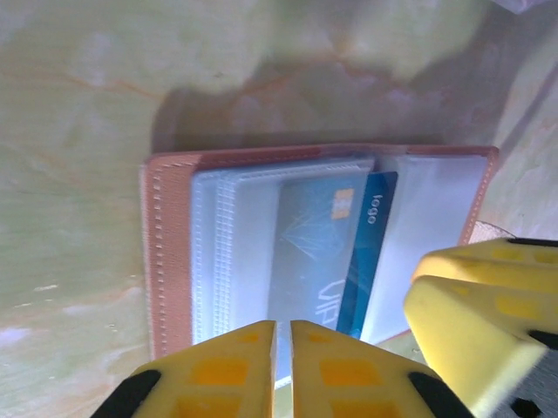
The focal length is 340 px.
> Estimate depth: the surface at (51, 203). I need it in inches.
3.3 inches.
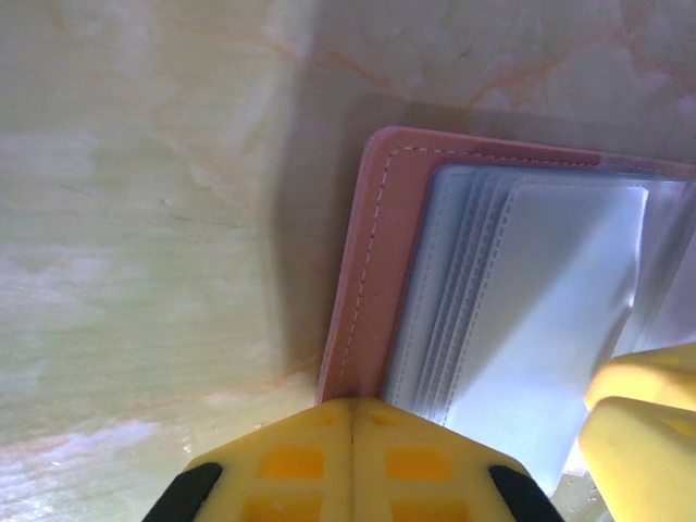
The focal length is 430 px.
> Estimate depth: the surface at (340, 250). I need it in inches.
3.1 inches.
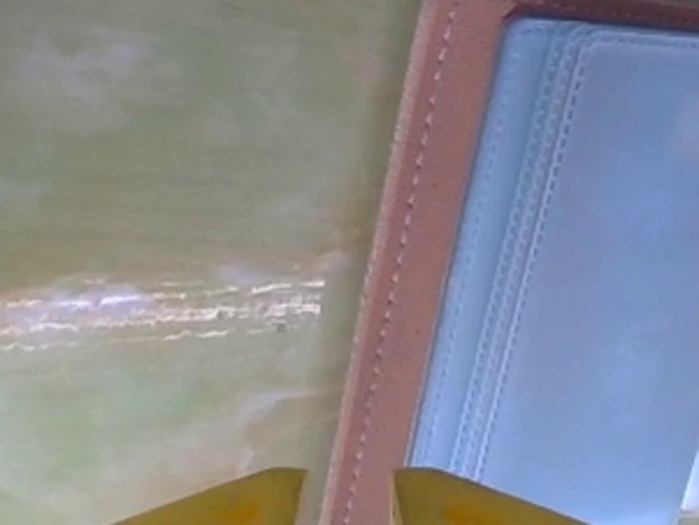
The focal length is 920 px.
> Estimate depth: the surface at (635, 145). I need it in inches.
5.4 inches.
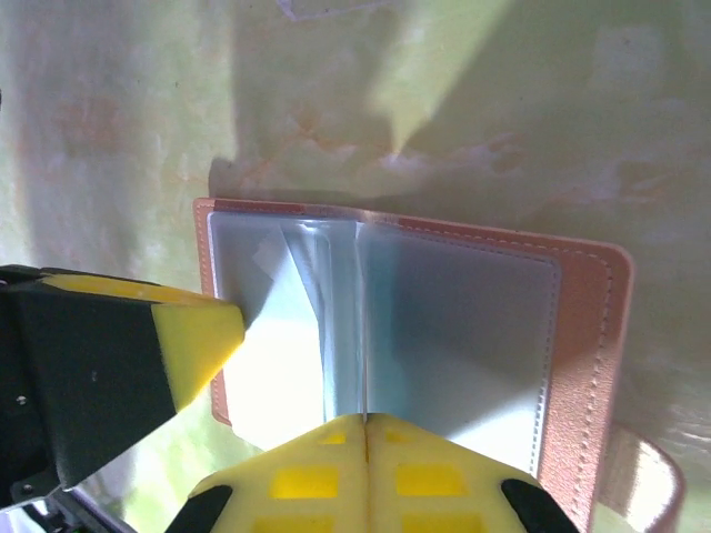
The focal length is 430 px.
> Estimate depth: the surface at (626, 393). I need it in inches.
4.2 inches.
